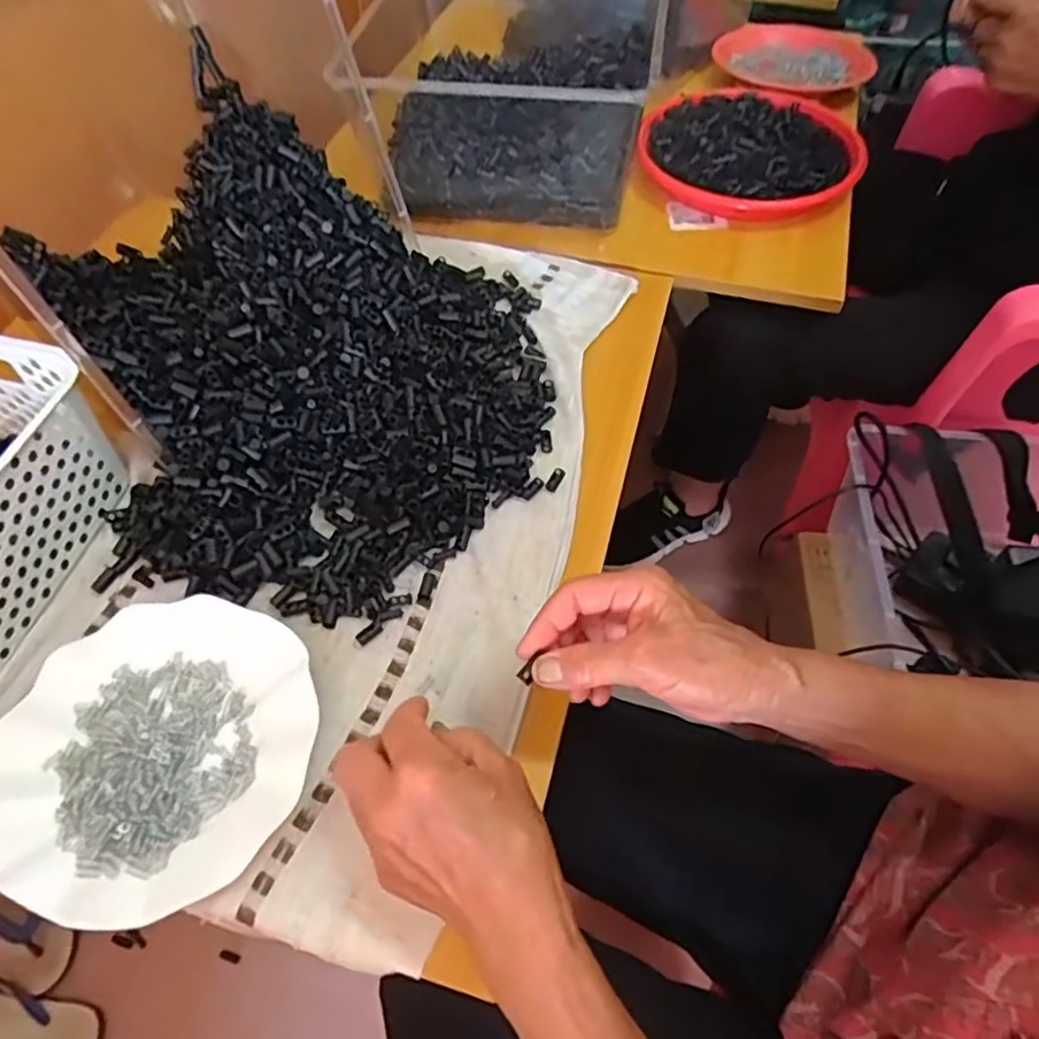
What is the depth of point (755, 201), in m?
0.745
